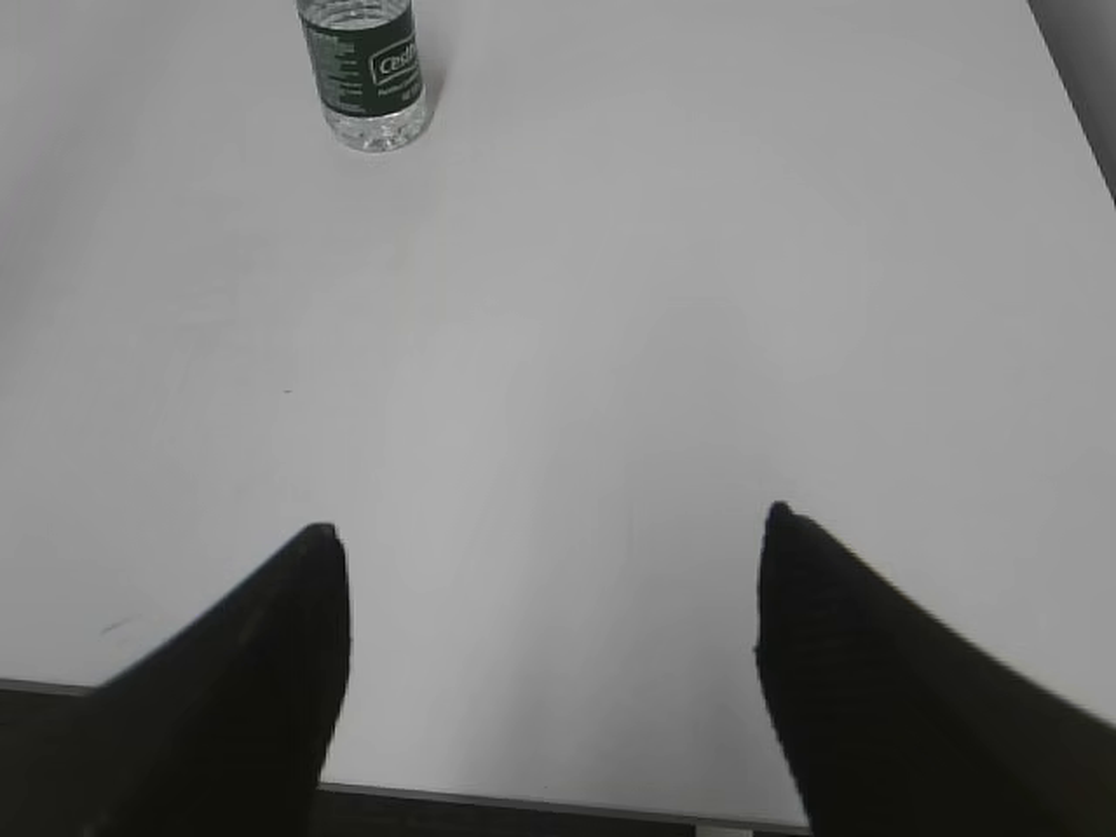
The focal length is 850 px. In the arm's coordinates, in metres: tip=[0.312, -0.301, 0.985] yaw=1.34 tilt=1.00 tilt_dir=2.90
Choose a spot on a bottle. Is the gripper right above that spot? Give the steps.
Bottle: at (365, 68)
Where the gripper would land: (538, 794)
Offset right in the image ≈ -0.090 m
Offset up in the image ≈ 0.353 m
Image right, in the arm's axes = (cos(yaw), sin(yaw)) = (cos(1.34), sin(1.34)) = (0.229, 0.973)
Image up, in the arm's axes = (-sin(yaw), cos(yaw)) = (-0.973, 0.229)
Move = offset right × image right + offset up × image up = -0.090 × (0.229, 0.973) + 0.353 × (-0.973, 0.229) = (-0.364, -0.007) m
Goal = tip + move = (0.312, -0.301) + (-0.364, -0.007) = (-0.052, -0.308) m
Length of the move = √((-0.364)² + (-0.007)²) = 0.364 m
Lined up (within 0.02 m)? 0.364 ≥ 0.02, so no
